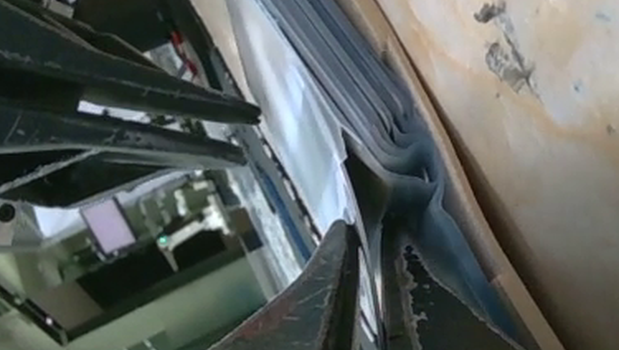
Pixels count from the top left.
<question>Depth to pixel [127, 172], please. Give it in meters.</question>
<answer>Approx. 0.225 meters.</answer>
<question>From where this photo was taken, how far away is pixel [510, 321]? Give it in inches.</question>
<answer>Approx. 4.3 inches.</answer>
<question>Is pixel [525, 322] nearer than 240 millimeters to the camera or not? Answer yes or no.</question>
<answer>Yes.</answer>
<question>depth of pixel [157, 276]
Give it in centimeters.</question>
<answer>Approx. 504.5 centimeters.</answer>
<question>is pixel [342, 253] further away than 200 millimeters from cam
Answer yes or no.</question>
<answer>No.</answer>
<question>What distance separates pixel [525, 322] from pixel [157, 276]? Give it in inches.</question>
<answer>Approx. 200.4 inches.</answer>
